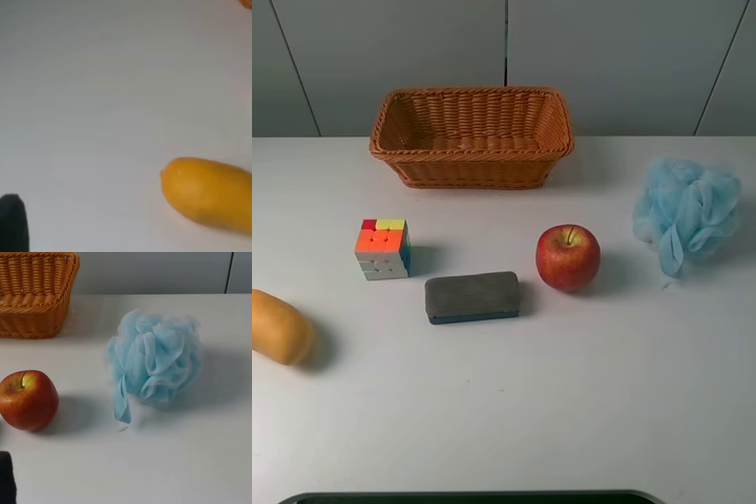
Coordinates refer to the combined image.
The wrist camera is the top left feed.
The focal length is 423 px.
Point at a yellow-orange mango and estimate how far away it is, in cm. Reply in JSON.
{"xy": [220, 196], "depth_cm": 37.7}
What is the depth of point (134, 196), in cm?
43.7
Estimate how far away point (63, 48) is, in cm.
57.7
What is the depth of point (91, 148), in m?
0.477
